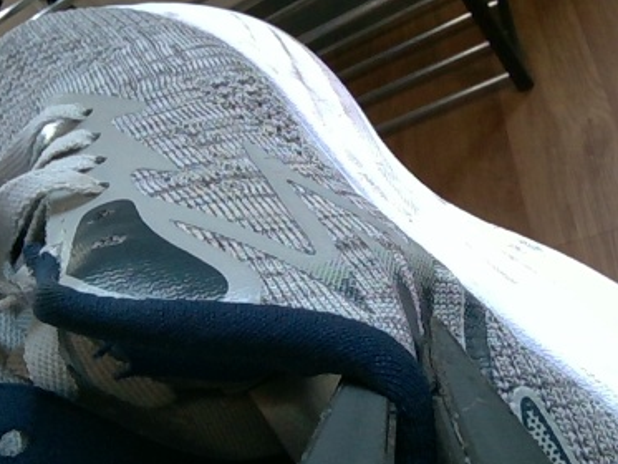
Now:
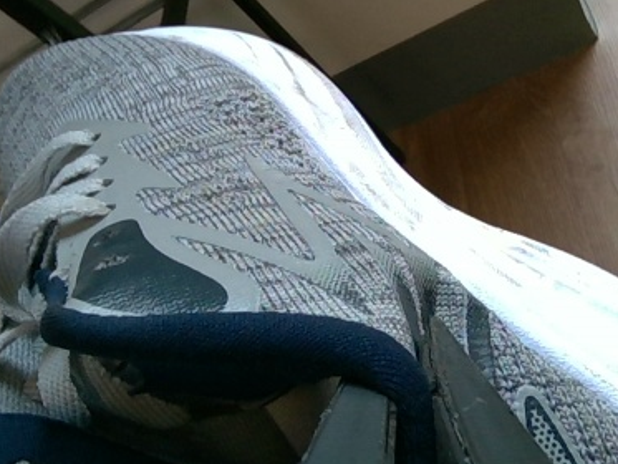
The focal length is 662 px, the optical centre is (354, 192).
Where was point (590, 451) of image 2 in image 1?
moved
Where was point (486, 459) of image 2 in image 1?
on the gripper
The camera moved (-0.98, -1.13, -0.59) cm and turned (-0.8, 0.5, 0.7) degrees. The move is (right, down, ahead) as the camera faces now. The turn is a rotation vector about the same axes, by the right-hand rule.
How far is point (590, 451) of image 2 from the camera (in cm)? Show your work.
Same point in image 1: it moved, so can't triangulate
Depth by eye ≈ 9.7 cm
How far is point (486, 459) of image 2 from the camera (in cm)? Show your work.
Same point in image 1: it moves with the camera, so can't triangulate
Depth by eye ≈ 7.0 cm
